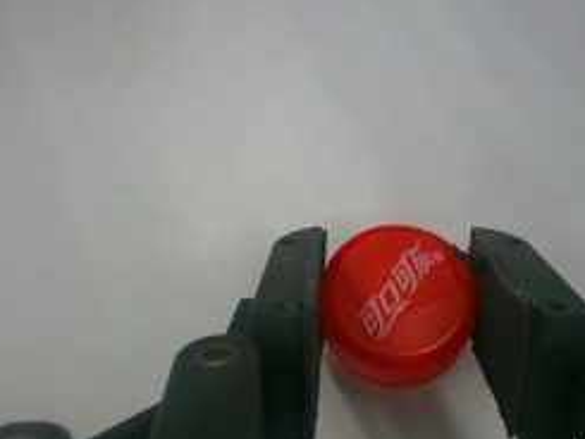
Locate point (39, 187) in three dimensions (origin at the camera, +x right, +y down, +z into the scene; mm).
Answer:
(-64, -8, 141)

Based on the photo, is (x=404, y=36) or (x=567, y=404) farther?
(x=404, y=36)

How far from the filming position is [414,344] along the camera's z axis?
7.8cm

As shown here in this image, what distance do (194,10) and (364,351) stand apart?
0.371 feet

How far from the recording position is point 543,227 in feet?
0.372

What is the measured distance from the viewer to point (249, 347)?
0.229 ft

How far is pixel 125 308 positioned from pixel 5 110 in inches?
2.66

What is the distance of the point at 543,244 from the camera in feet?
0.368

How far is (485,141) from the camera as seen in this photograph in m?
0.123

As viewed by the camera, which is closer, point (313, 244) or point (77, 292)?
point (313, 244)

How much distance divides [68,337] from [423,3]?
0.404 feet

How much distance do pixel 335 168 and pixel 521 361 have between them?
0.230 feet

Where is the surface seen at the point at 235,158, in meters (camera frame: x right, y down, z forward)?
(-0.014, -0.015, 0.133)

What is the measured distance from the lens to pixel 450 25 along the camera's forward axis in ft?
0.442

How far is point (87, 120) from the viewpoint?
0.145 metres

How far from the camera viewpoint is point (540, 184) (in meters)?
0.117

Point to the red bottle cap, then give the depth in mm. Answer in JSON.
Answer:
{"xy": [399, 306], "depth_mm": 80}
